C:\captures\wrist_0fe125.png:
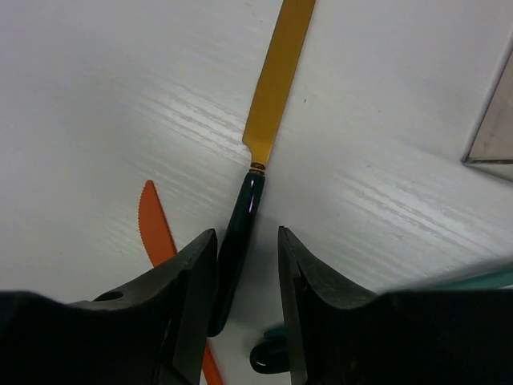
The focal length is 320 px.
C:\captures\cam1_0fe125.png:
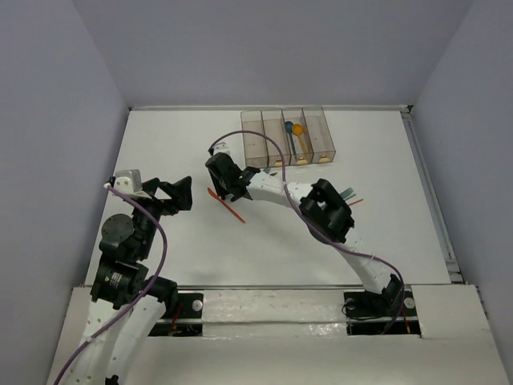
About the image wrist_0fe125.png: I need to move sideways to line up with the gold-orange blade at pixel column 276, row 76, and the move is 1.4 centimeters right.
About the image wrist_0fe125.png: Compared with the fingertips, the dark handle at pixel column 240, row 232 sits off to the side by 0.3 centimeters left.
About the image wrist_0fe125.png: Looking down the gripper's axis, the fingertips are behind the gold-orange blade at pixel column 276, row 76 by 5.4 centimeters.
